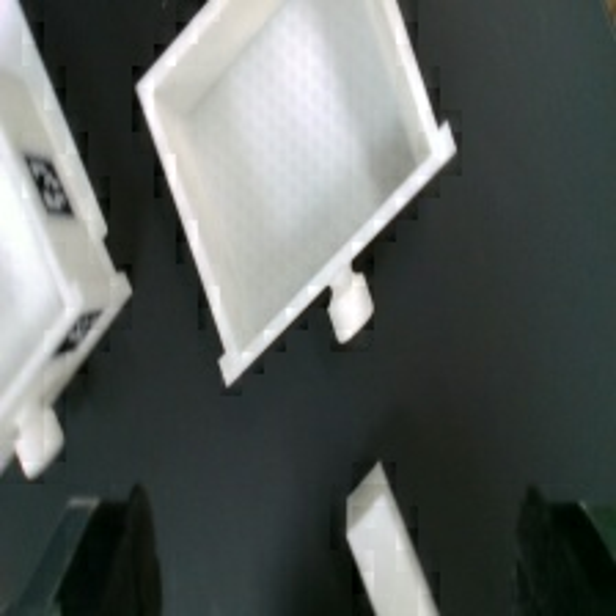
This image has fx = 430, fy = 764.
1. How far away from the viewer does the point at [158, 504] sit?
about 24.0 cm
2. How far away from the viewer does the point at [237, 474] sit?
about 23.5 cm
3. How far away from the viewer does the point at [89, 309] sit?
about 20.5 cm
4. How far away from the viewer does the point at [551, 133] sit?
about 21.4 cm
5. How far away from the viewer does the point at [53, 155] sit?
about 22.5 cm
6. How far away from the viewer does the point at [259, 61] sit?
about 22.2 cm
